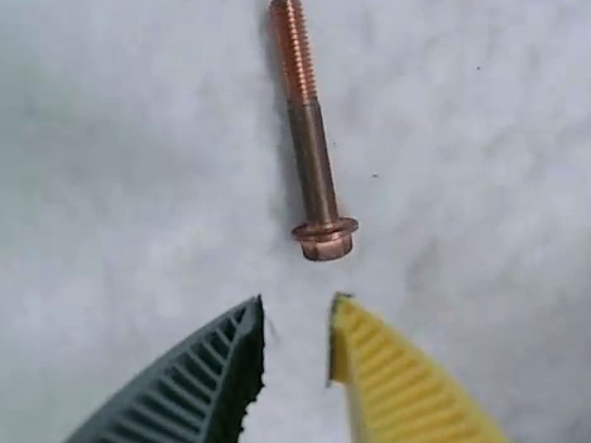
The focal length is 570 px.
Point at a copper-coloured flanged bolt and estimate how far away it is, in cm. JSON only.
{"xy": [315, 126], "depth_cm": 16.3}
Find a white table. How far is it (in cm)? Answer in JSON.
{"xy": [556, 112], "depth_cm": 17.2}
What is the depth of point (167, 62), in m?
0.165
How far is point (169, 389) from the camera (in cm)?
9.9
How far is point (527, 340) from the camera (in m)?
0.193
